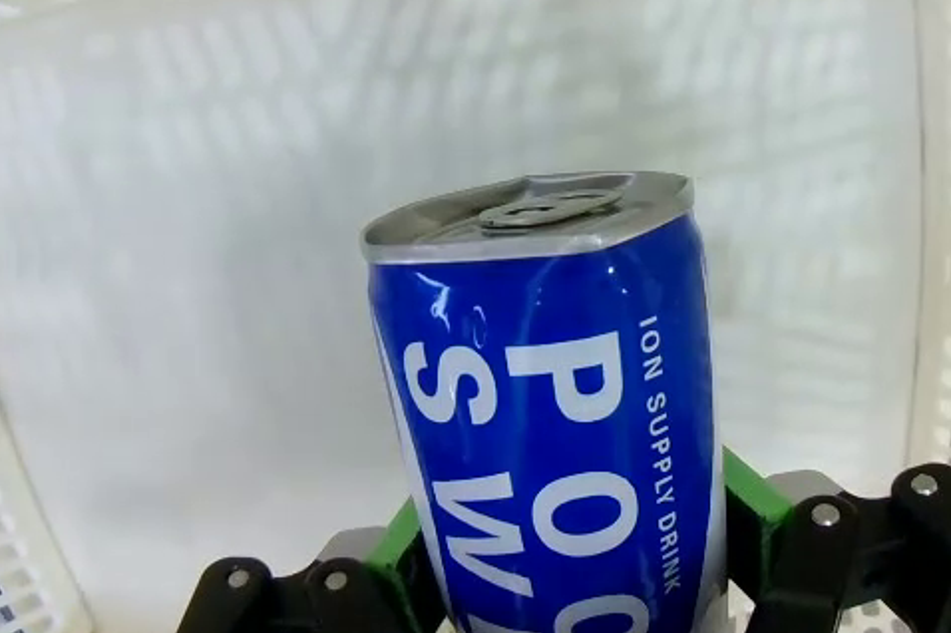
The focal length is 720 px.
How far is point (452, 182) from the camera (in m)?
0.21
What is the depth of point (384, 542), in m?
0.11
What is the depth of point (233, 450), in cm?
21.7
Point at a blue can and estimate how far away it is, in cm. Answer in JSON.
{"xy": [542, 315], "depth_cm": 8.7}
